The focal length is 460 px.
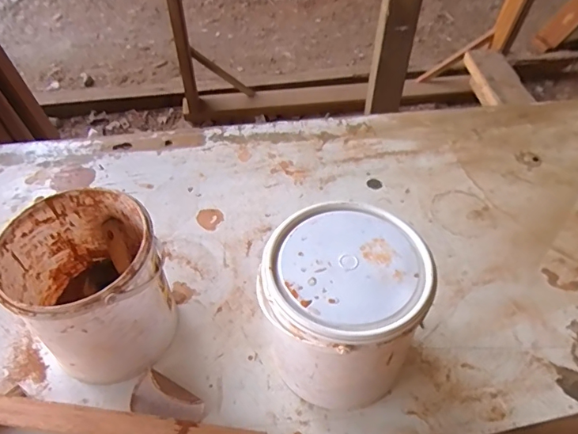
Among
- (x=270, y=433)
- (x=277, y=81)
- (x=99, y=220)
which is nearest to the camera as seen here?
(x=270, y=433)

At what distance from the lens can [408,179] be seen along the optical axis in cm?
85.1

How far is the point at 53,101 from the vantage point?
2.34m

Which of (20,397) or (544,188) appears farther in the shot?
(544,188)

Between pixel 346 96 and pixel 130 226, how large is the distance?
1.80m

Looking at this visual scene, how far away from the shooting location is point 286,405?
0.59 metres

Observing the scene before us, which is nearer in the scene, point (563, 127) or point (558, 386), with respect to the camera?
point (558, 386)

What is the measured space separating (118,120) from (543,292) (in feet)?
6.90

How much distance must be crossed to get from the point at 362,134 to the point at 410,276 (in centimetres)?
49.8

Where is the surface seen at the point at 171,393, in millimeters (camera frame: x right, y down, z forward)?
(-150, 223, 578)

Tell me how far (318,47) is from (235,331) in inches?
95.53

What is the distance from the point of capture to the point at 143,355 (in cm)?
59.1

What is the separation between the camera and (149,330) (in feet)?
1.91

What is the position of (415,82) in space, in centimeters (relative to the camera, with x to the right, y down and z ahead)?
(62.2, -66.2, 231.7)

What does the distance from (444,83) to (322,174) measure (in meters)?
1.67

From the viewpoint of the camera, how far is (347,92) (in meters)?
2.26

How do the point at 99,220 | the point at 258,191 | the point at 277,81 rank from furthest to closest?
1. the point at 277,81
2. the point at 258,191
3. the point at 99,220

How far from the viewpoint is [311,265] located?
0.49 meters

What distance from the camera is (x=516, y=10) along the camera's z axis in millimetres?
1977

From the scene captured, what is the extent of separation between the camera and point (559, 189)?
0.83 metres

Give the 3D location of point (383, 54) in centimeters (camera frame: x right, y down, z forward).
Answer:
(33.9, -58.3, 167.7)

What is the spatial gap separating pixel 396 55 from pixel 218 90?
982 mm
